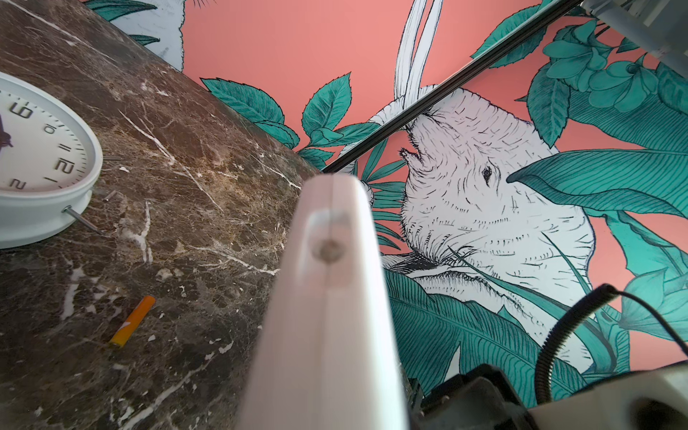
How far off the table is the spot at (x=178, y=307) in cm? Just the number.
0.0
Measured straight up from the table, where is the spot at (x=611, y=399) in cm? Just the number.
28.5
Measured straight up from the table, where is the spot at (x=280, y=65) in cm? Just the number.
13.3
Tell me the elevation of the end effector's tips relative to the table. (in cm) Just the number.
20.5
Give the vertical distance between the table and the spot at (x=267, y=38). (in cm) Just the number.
14.9
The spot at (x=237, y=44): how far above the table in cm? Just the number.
9.7
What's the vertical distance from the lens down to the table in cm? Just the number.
25.8
